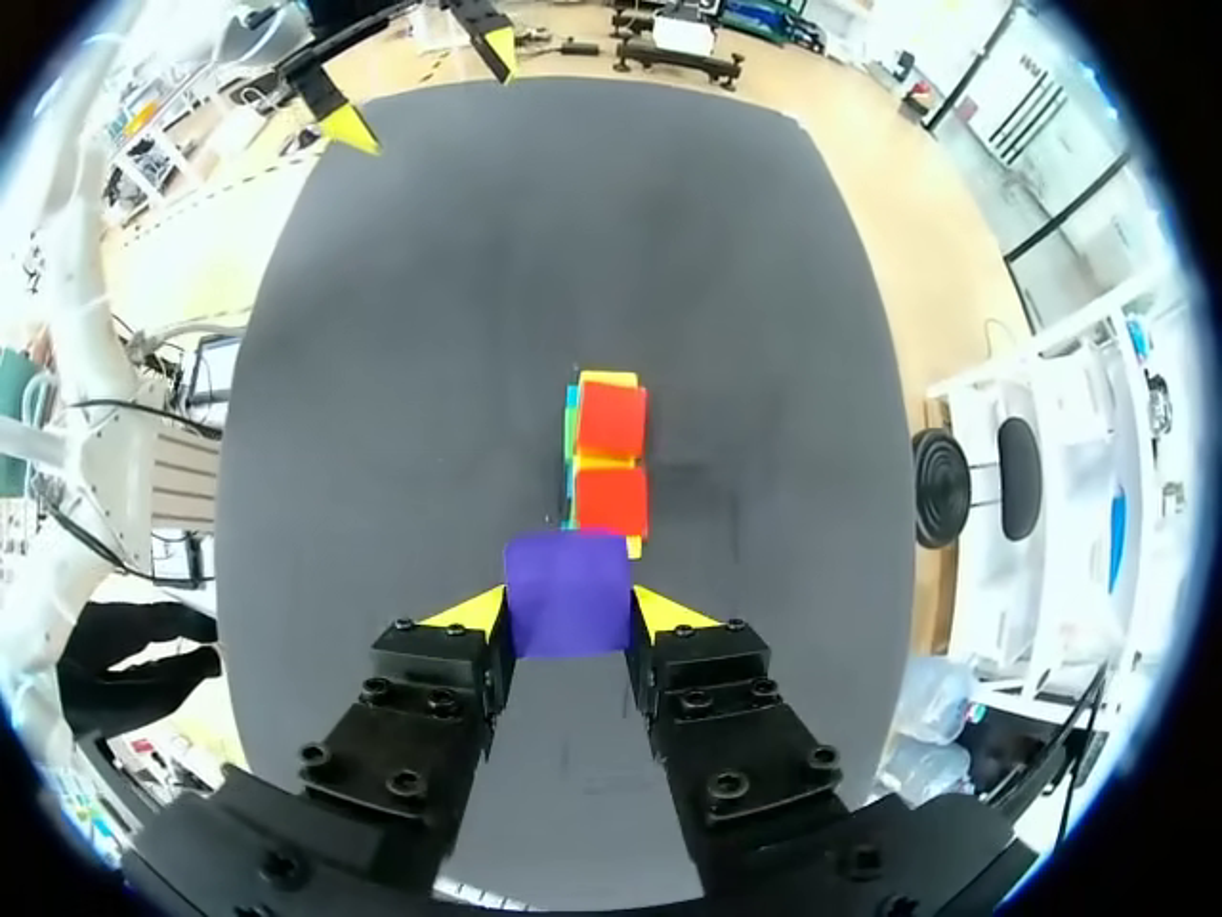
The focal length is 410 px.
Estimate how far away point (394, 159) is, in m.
0.340
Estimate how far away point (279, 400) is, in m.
0.284
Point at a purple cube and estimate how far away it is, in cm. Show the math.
Location: (568, 593)
Endpoints: (506, 594), (631, 594)
Size in the image = 631 - 506 = 125 px
True size ≈ 3.3 cm
Depth = focal length · true size / size in the image = 410 · 3.3 / 125 = 10.8 cm
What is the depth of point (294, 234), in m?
0.317
